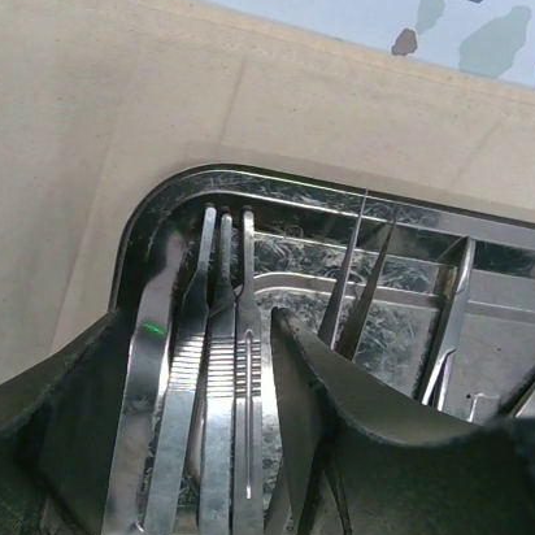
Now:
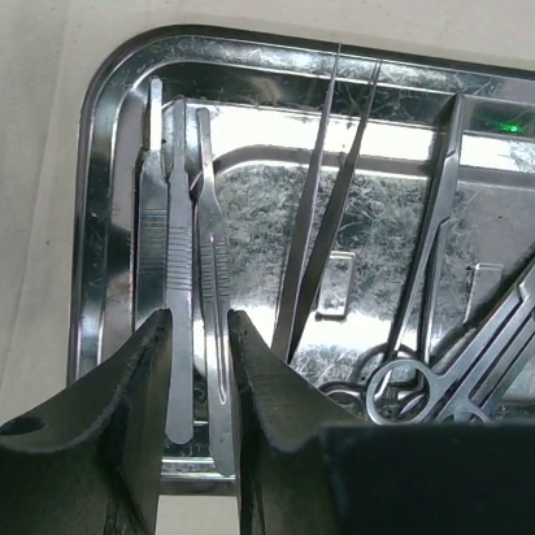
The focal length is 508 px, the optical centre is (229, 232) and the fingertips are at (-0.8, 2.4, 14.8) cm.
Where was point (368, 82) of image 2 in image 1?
[388, 221]
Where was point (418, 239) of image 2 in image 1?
[425, 367]
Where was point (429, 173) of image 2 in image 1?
[438, 306]
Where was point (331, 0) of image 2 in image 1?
[360, 145]
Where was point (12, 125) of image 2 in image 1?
[46, 244]
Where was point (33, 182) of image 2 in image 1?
[59, 299]
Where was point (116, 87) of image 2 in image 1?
[154, 213]
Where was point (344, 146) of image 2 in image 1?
[361, 277]
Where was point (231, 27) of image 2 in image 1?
[267, 165]
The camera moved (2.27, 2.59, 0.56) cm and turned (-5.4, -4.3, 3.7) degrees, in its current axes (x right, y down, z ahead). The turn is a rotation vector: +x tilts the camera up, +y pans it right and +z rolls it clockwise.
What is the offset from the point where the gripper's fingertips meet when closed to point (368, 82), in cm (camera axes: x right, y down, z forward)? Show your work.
Same point in image 1: (388, 221)
Lens distortion: small
Corrected for the turn = (388, 221) rotated by (5.4, 4.3, -3.7) degrees = (430, 160)
Disparity in y = 160 - 82 = 78 px
Pixels from centre = 160 - 232 = -72 px
Depth = (focal length × move down - pixels from centre × move ahead) / disparity = (508 × 2.59 - (-72) × 0.56) / 78 = (1315.72 - (-40.32)) / 78 = 1356.04 / 78 = 17.4 cm
Right of the camera = (x - centre x) × depth / focal length = (368 - 229) × 17.4 / 508 = 4.8 cm
Down from the camera = (y - centre y) × depth / focal length = (82 - 232) × 17.4 / 508 = -5.1 cm
From the fingertips = (right, down, depth) - fingertips = (4.8, -5.1, 17.4) - (-0.8, 2.4, 14.8) = (5.6, -7.5, 2.6) cm
Between the fingers? no
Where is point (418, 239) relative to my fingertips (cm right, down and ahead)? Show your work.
Same point in image 1: (425, 367)
Lens distortion: small
Corrected for the turn = (425, 367) rotated by (5.4, 4.3, -3.7) degrees = (473, 306)
Disparity in y = 306 - 239 = 67 px
Pixels from centre = 306 - 232 = 74 px
Depth = (focal length × move down - pixels from centre × move ahead) / disparity = (508 × 2.59 - 74 × 0.56) / 67 = (1315.72 - 41.44) / 67 = 1274.28 / 67 = 19.0 cm
Right of the camera = (x - centre x) × depth / focal length = (418 - 229) × 19.0 / 508 = 7.1 cm
Down from the camera = (y - centre y) × depth / focal length = (239 - 232) × 19.0 / 508 = 0.3 cm
From the fingertips = (right, down, depth) - fingertips = (7.1, 0.3, 19.0) - (-0.8, 2.4, 14.8) = (7.9, -2.1, 4.2) cm
Between the fingers? no
